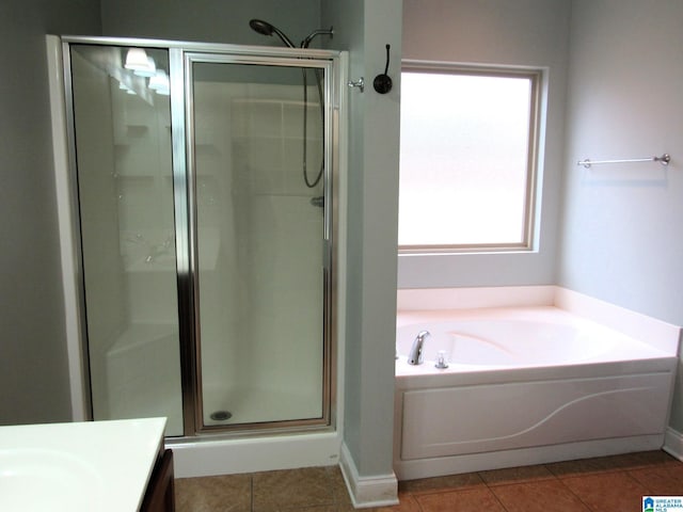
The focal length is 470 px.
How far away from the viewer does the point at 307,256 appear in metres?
2.37

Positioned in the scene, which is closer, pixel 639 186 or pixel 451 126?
pixel 639 186

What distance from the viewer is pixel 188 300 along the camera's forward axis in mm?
2199

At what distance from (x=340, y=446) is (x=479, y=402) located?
27.2 inches

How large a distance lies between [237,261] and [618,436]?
2.11 meters

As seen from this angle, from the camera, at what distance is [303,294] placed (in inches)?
96.2

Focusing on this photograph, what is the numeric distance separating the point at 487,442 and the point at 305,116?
1.77 m

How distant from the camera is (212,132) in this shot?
7.52 feet

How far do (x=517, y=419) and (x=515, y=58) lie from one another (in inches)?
84.0

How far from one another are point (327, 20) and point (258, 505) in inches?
95.6

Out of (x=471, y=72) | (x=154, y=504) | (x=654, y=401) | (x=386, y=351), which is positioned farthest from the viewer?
(x=471, y=72)

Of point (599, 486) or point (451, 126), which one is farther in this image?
point (451, 126)

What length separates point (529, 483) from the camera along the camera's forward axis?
211 centimetres

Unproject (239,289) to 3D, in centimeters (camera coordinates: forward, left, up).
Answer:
(252, 54, -18)

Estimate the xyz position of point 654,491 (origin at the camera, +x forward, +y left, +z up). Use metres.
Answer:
(2.05, -1.36, -1.02)

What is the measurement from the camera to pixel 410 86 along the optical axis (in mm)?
2930

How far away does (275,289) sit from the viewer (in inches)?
99.2

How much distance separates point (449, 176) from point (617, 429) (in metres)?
1.70

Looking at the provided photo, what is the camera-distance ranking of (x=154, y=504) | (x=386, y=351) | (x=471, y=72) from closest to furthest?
1. (x=154, y=504)
2. (x=386, y=351)
3. (x=471, y=72)

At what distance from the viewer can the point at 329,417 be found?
7.59ft

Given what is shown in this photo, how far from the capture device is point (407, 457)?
211 cm

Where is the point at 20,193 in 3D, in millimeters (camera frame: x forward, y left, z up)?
(1635, 1113, 217)

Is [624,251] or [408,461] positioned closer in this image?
[408,461]
